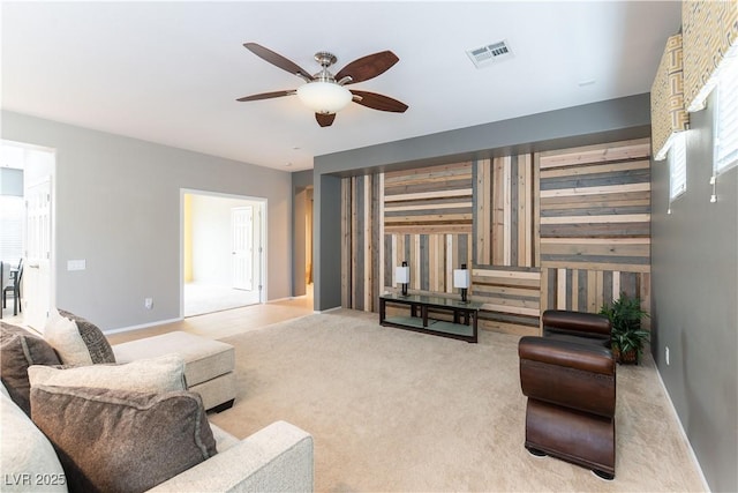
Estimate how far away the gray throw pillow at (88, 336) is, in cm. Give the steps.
Endpoints: (64, 310), (101, 364)
Actual size ≈ 31.9 cm
Size in pixels = √((101 - 64)² + (364 - 310)²) = 65 px
Focal length ≈ 350 px
Distance = focal length · actual size / size in pixels = 350 · 31.9 / 65 = 171.8 cm
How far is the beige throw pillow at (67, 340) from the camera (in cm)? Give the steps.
Endpoints: (52, 309), (77, 366)
Actual size ≈ 28.7 cm
Size in pixels = √((77 - 52)² + (366 - 309)²) = 62 px
Distance = focal length · actual size / size in pixels = 350 · 28.7 / 62 = 162.0 cm
